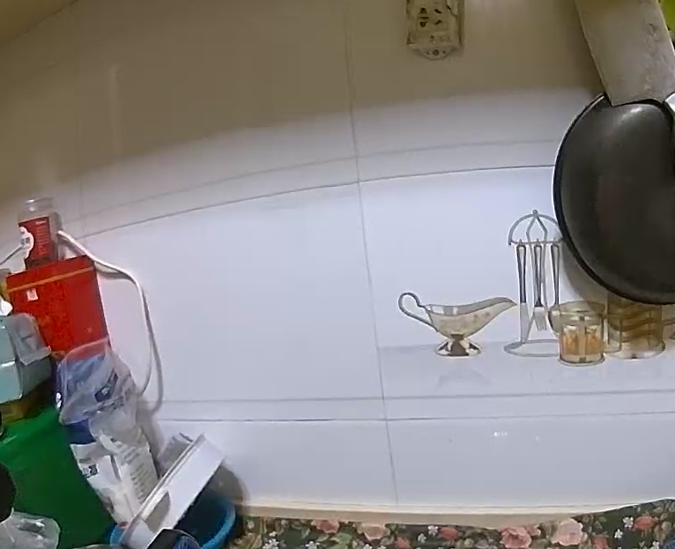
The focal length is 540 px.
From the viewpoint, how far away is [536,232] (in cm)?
57.5

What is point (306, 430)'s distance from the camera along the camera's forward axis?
0.71 m

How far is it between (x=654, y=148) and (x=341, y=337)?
1.375 feet

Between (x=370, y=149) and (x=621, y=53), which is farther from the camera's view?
(x=370, y=149)

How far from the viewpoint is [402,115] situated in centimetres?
60.4

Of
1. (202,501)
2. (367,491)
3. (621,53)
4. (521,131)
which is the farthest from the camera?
(202,501)

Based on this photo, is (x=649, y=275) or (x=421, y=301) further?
(x=421, y=301)

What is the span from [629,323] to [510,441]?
207mm

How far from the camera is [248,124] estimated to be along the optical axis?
665 mm

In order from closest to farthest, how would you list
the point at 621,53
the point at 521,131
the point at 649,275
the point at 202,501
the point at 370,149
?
the point at 621,53, the point at 649,275, the point at 521,131, the point at 370,149, the point at 202,501

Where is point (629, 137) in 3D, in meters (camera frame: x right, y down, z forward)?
(0.266, -0.142, 0.453)

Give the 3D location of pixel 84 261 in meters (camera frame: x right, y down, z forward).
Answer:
(-0.382, -0.035, 0.762)

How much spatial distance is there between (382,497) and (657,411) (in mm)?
379

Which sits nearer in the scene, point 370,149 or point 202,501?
point 370,149

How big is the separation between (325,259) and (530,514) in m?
0.42

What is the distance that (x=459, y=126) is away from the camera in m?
0.58

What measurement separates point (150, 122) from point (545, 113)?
0.51m

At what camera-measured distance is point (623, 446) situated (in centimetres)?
57.2

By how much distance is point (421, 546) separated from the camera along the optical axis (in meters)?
0.63

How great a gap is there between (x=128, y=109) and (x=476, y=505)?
28.70 inches

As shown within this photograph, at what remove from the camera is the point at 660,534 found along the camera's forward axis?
49.9 centimetres

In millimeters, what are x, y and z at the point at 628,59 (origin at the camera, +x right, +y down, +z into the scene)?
(263, -221, 441)

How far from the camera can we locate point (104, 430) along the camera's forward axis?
2.014ft
